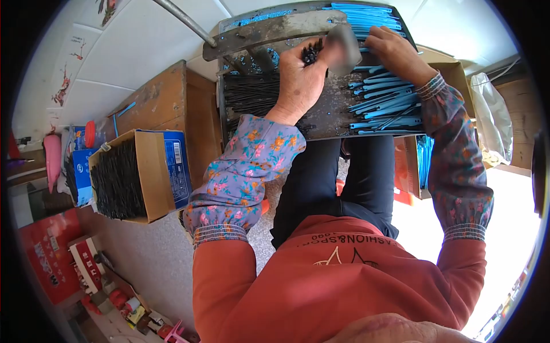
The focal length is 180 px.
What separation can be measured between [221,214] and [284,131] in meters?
0.140

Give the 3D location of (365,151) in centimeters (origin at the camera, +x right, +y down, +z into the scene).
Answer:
(21.1, -5.1, 38.1)

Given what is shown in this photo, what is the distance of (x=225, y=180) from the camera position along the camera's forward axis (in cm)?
23.3

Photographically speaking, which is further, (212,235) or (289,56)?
(212,235)

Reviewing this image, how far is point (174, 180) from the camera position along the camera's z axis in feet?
1.181

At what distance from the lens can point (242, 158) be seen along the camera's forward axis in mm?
228

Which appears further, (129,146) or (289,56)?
(129,146)

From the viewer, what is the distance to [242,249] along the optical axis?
0.725 ft

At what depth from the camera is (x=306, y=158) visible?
427 millimetres

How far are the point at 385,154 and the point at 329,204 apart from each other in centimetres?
18.6

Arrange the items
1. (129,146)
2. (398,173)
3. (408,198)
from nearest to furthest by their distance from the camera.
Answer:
(129,146)
(398,173)
(408,198)

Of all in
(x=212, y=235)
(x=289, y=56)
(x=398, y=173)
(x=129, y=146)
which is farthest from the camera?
(x=398, y=173)

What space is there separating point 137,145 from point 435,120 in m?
0.504

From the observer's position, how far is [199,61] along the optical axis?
18.17 inches

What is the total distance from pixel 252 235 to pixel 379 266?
993mm

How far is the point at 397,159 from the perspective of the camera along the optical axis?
51.6 centimetres

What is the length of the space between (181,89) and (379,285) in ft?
1.872

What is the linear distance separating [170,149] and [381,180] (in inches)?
20.08

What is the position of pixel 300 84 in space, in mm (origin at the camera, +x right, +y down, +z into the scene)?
(27, -105, 189)

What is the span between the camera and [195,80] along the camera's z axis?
0.483 meters

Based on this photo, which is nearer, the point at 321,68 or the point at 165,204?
the point at 321,68

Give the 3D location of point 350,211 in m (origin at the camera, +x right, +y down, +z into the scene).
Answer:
(0.177, 0.093, 0.391)

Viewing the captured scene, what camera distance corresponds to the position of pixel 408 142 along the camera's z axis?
414 millimetres
